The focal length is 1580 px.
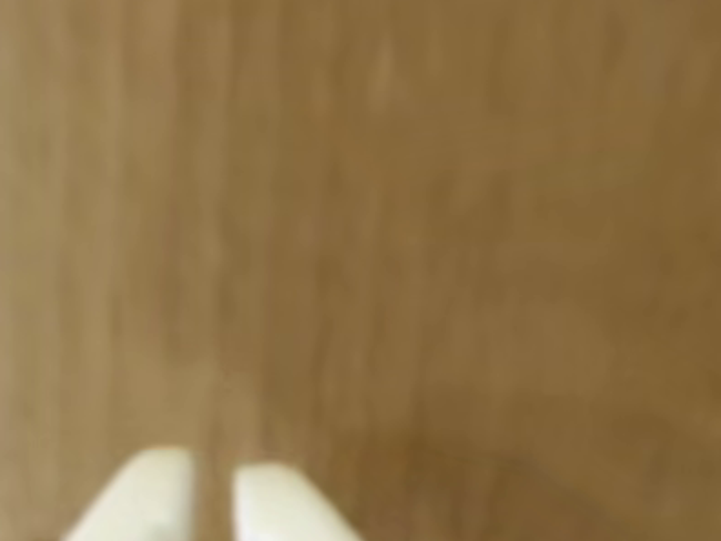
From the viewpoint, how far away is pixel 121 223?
0.402 ft

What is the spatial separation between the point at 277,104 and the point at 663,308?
0.112 feet

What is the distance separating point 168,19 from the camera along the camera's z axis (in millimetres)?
118

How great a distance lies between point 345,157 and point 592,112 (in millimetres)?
19

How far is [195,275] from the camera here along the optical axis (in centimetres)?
12.3

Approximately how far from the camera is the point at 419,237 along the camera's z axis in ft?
0.395

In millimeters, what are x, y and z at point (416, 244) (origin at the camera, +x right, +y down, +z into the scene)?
(4, -2, 121)

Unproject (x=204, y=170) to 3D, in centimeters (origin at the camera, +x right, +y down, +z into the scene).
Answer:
(-1.2, -0.8, 12.2)

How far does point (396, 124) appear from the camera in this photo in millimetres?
121

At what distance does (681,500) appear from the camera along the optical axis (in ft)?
0.401

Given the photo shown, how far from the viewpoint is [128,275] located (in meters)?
0.122

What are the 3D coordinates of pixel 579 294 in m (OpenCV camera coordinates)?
(0.017, 0.002, 0.123)

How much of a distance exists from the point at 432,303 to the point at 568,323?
0.036 feet

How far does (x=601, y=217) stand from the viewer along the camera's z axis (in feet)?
0.400

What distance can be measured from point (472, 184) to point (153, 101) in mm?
26

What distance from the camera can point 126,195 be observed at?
0.405 ft
